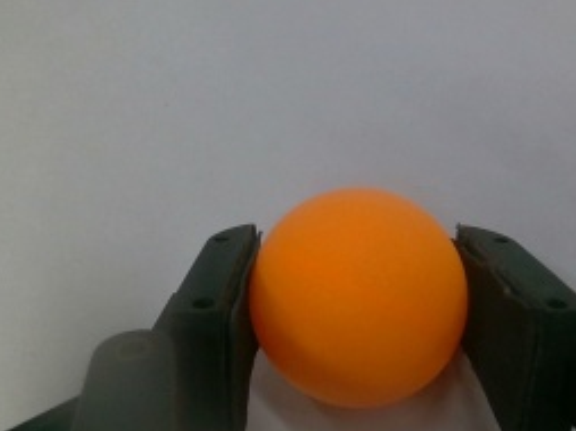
- the orange ball, width
In millimetres, please. Leave out the unit.
= 34
- What's the distance to the orange ball from the camera position? In millimetres, please. Leave out the unit.
= 71
